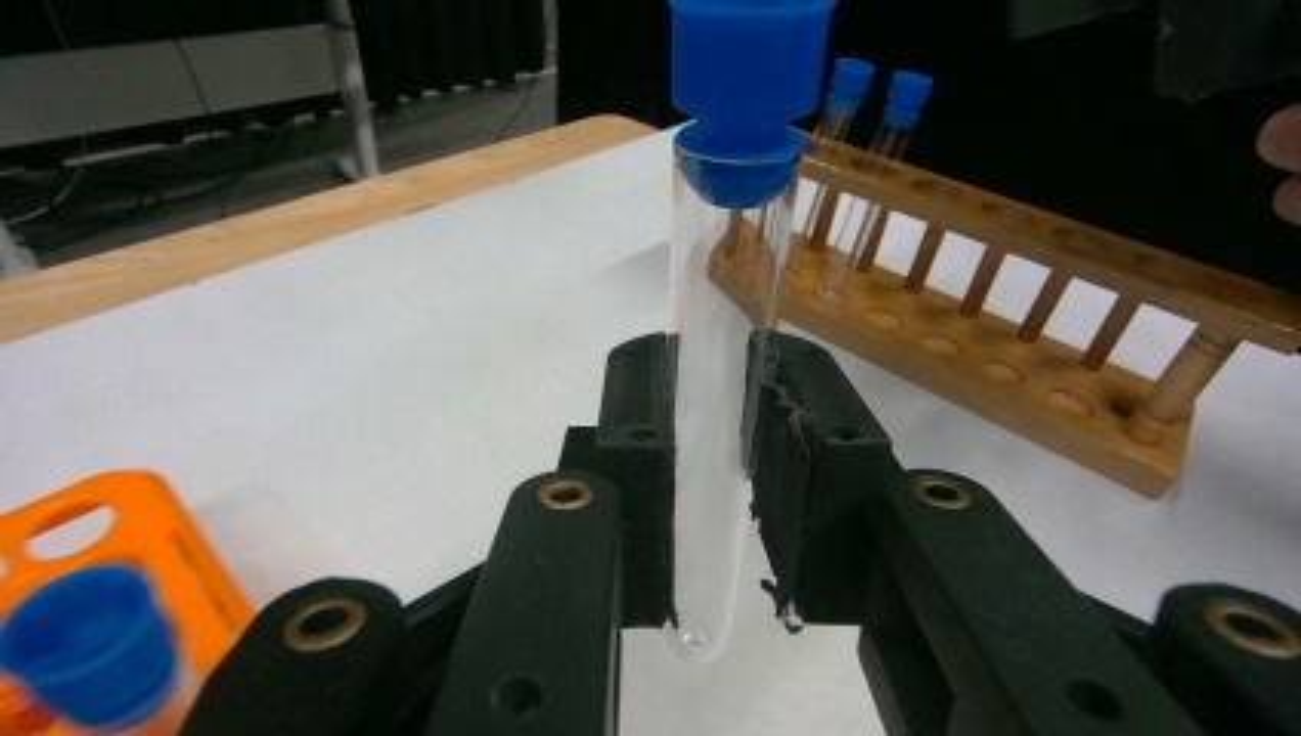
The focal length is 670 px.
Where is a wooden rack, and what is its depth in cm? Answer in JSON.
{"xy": [1103, 415], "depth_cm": 29.2}
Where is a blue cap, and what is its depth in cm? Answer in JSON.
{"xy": [87, 648], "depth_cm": 8.2}
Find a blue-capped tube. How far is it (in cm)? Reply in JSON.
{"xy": [747, 41], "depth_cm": 5.4}
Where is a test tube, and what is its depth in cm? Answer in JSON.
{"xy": [909, 84], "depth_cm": 27.8}
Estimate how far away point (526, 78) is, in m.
2.425
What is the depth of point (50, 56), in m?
1.203
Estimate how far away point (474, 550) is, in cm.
22.8
